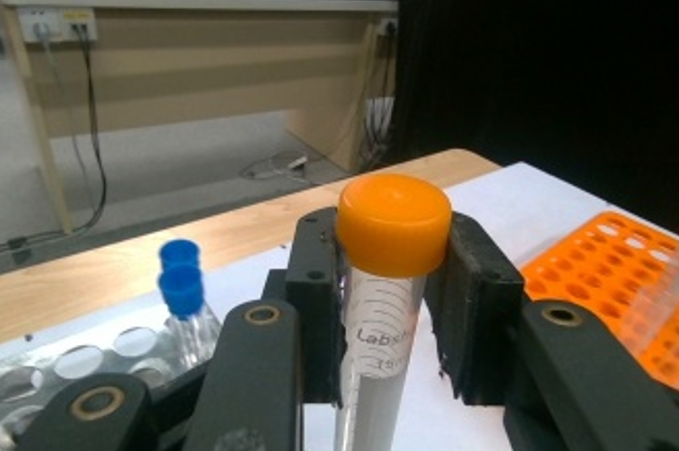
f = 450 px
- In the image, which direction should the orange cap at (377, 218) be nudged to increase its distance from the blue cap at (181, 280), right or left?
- right
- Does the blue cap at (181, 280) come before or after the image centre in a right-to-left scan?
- after
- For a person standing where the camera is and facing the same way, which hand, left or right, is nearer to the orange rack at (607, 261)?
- right
